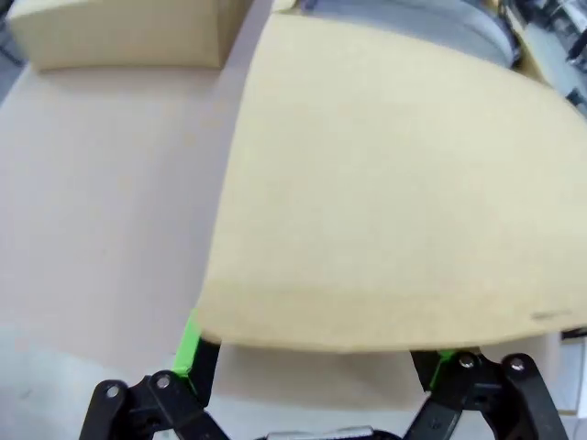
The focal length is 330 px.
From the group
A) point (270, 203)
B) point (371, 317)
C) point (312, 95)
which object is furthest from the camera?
point (312, 95)

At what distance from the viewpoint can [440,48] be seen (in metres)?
0.188

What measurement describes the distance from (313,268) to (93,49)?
311 millimetres

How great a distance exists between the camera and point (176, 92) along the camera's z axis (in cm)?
26.9

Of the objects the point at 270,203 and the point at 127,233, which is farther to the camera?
the point at 127,233

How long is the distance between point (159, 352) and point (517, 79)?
312 millimetres

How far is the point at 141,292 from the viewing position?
21.0 centimetres

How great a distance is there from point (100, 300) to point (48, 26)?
0.264 m

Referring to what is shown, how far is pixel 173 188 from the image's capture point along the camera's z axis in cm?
23.8

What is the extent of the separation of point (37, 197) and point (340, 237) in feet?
0.871

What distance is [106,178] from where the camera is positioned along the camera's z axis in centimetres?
23.7

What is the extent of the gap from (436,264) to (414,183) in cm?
3.4

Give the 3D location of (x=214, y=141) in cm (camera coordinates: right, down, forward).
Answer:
(-6.3, -6.7, 25.5)

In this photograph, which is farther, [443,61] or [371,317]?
[443,61]

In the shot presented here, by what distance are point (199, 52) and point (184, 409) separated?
276mm

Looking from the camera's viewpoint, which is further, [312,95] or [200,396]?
[312,95]

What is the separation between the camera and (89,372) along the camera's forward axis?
0.185 meters

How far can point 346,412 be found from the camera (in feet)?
0.624

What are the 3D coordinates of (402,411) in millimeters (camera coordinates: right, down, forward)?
(73, 126, 192)

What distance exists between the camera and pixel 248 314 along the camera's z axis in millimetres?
93

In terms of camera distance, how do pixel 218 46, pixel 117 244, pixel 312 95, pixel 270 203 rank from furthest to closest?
pixel 218 46 → pixel 117 244 → pixel 312 95 → pixel 270 203

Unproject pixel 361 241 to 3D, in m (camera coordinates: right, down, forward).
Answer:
(0.022, 0.005, 0.107)

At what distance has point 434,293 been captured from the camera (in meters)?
0.098
